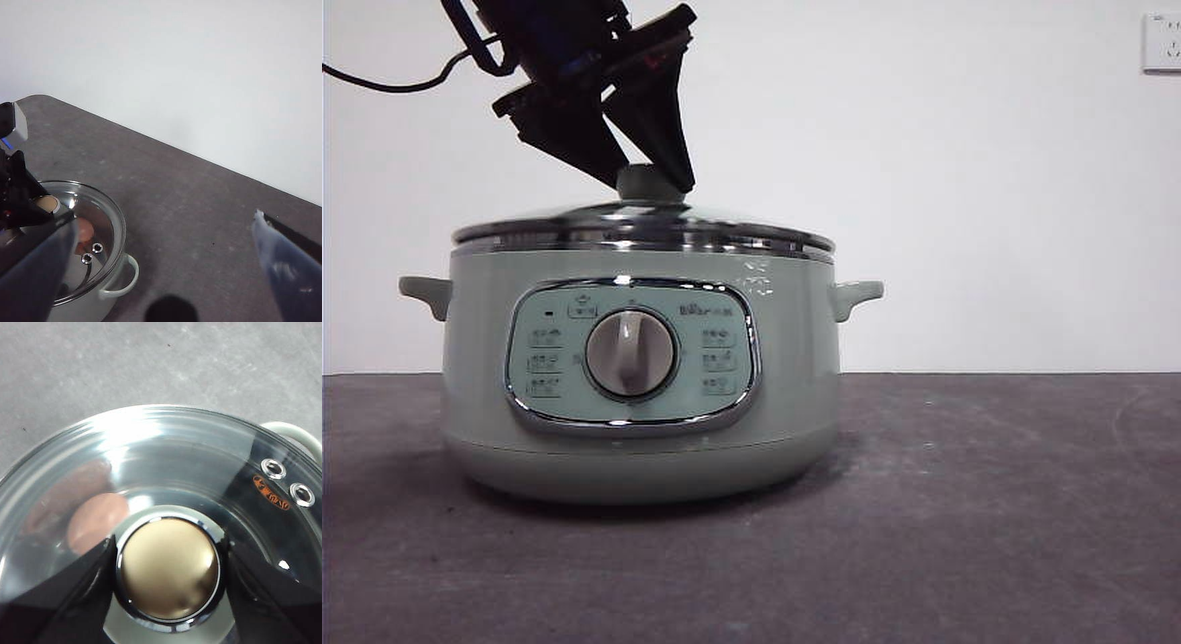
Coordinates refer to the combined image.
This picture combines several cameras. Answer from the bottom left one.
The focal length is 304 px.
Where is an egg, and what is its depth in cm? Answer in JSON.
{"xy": [96, 522], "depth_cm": 23.3}
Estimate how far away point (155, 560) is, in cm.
11.0
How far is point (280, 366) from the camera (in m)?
0.43
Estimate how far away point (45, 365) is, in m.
0.41
